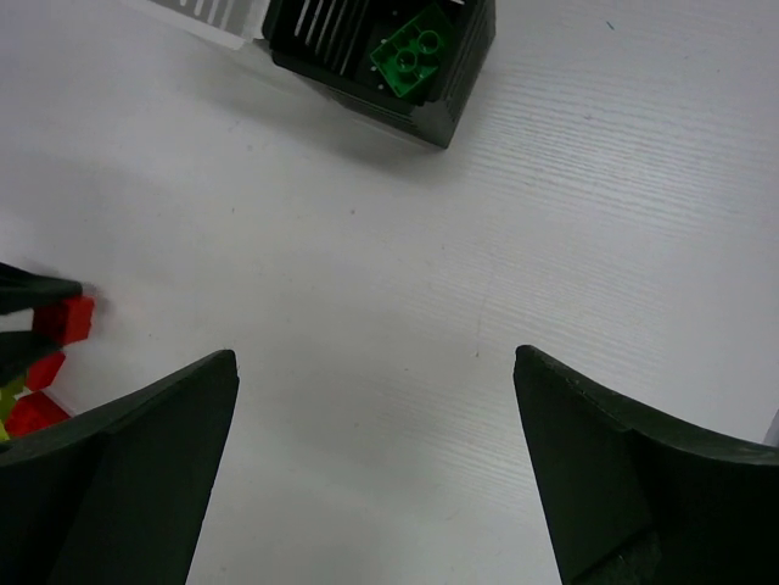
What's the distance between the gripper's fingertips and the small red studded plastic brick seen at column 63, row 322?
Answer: 29.0 centimeters away.
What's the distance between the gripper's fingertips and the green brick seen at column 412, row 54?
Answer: 20.7 centimeters away.
